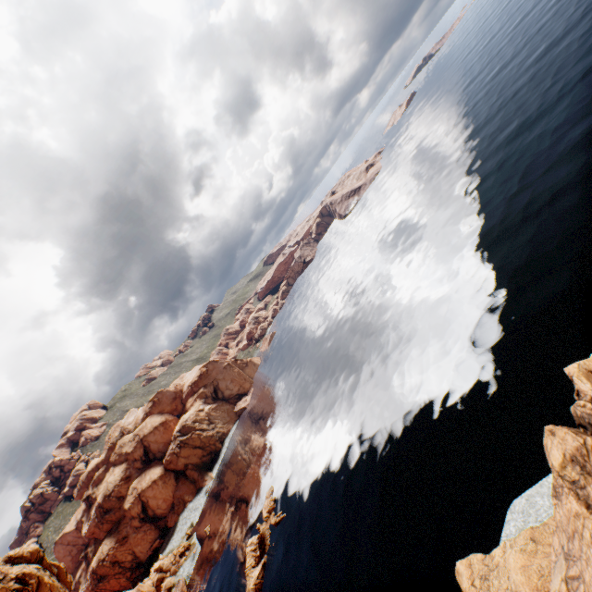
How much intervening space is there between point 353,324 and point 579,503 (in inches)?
2194

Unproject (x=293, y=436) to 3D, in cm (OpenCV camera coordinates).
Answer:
(-48, 2881, 6084)

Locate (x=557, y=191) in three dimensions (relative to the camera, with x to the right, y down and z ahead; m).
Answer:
(33.82, -13.47, 38.31)

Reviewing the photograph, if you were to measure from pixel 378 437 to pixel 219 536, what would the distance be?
47881 mm

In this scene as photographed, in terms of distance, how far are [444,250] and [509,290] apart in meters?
19.1

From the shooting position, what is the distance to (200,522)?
7706cm

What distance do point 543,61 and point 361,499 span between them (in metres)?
91.5

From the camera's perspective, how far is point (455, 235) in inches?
2083

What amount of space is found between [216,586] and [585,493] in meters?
64.9

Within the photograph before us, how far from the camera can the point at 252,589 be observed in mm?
41688

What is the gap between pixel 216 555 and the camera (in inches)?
2329

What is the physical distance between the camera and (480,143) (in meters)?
65.9

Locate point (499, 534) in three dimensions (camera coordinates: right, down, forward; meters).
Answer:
(15.79, 18.44, 22.92)

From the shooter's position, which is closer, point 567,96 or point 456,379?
point 456,379

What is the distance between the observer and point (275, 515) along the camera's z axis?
1969 inches

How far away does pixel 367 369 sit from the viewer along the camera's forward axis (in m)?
51.9

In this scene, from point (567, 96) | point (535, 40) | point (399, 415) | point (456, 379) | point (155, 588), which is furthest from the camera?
point (535, 40)

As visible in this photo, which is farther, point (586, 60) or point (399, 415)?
point (586, 60)

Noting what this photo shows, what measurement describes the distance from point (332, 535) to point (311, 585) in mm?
5604

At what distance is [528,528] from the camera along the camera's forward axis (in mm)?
21281

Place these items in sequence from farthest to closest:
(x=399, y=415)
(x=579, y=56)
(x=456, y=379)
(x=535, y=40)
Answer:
1. (x=535, y=40)
2. (x=579, y=56)
3. (x=399, y=415)
4. (x=456, y=379)

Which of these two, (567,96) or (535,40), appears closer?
(567,96)

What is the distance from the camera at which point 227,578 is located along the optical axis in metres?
51.3
